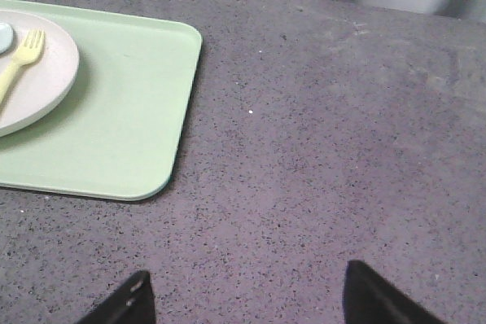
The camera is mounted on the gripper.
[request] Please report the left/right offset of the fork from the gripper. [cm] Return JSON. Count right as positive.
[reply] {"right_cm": -24.7}
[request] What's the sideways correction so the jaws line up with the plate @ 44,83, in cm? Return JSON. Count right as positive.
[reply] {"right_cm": -21.8}
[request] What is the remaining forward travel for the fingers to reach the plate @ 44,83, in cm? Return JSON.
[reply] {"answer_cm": 34.0}
